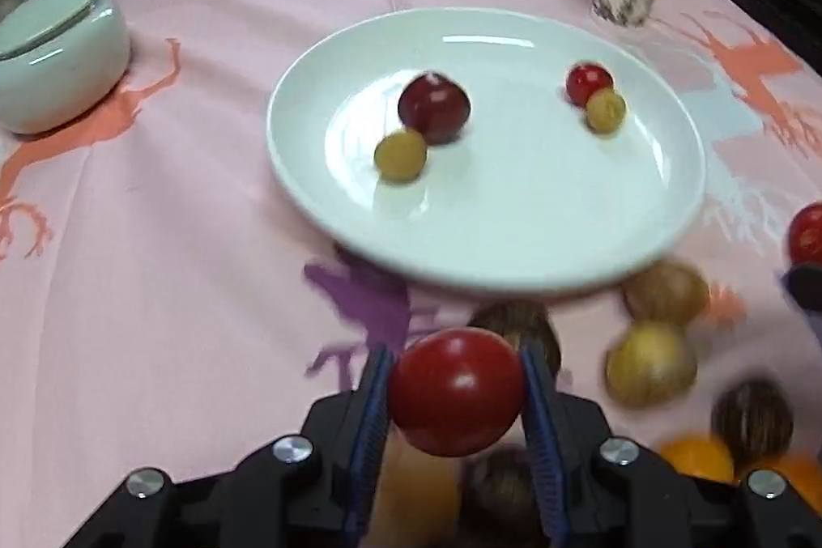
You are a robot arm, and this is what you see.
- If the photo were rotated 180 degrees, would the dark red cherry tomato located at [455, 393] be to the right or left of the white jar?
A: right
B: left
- B: left
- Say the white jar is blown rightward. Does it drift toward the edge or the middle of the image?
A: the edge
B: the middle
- B: the middle
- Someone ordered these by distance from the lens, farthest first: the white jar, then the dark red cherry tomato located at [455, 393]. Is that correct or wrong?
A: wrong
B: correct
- B: correct
